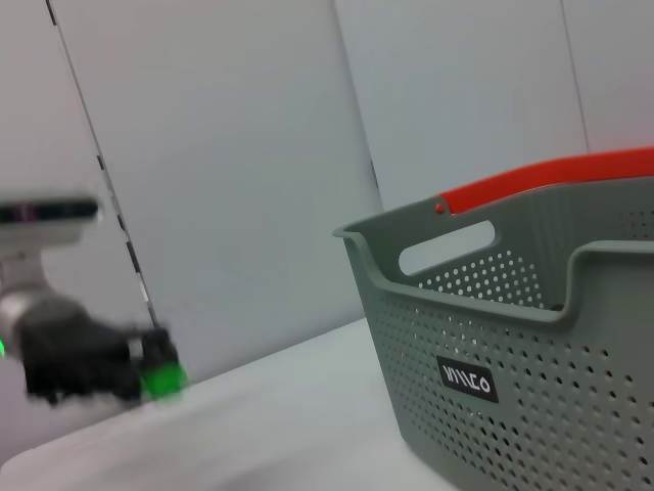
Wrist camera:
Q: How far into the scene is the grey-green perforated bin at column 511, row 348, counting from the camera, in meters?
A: 0.337
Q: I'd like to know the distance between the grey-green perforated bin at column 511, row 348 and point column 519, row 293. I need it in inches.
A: 11.2
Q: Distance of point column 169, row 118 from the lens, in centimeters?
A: 84.1
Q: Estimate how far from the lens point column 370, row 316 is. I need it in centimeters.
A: 50.8
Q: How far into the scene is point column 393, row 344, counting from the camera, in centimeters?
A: 47.8
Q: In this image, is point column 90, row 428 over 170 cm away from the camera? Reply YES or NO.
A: NO
